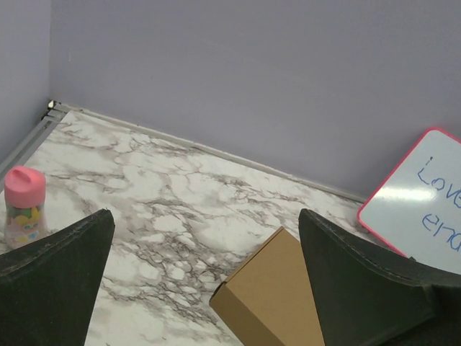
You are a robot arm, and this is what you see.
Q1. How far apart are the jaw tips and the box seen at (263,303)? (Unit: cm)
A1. 32.5 centimeters

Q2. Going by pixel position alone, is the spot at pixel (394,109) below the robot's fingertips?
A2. no

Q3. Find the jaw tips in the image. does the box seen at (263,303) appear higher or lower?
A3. lower

